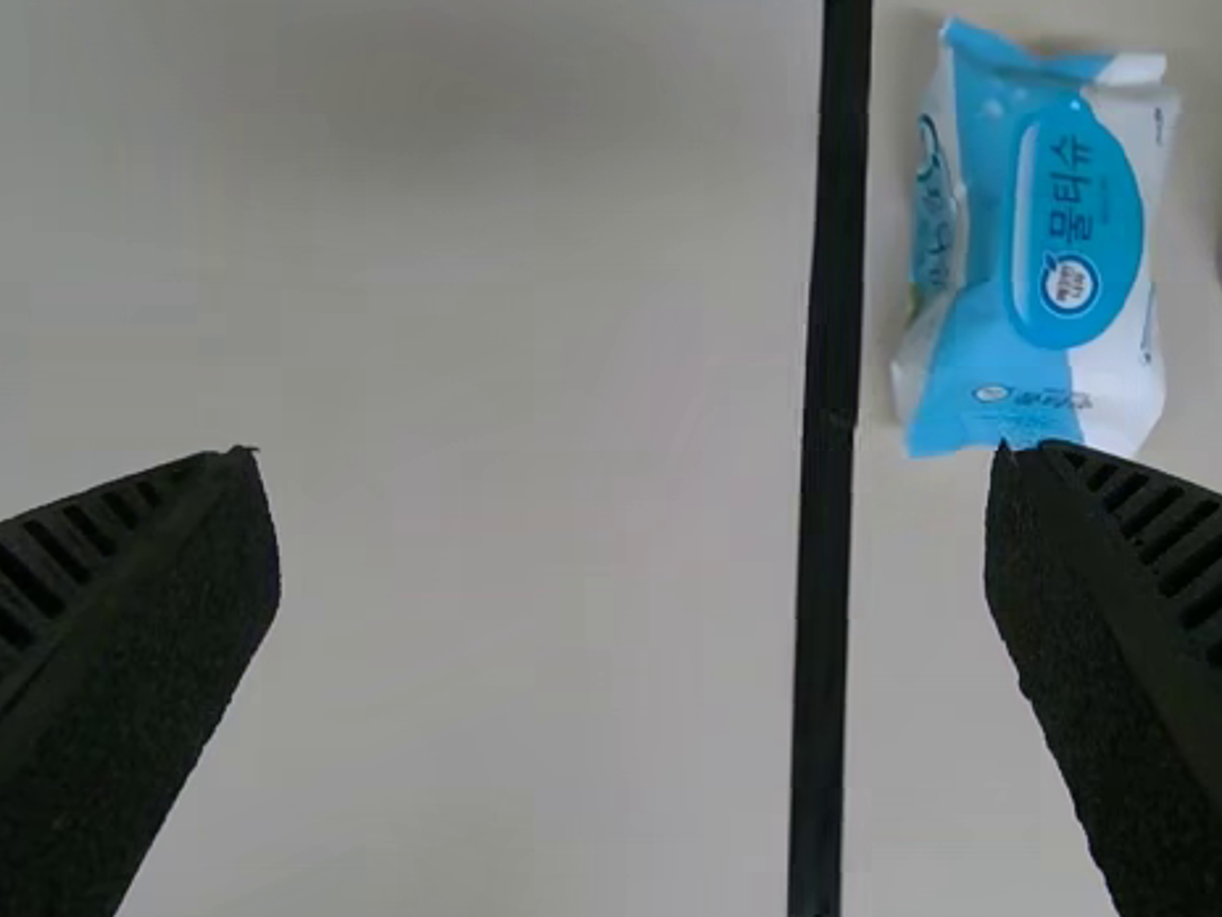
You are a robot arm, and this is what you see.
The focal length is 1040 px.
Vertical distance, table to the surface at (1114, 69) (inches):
1.4
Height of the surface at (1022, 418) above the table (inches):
1.2
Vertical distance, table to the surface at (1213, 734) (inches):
11.0
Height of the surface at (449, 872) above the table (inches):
0.0
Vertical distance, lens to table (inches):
13.7
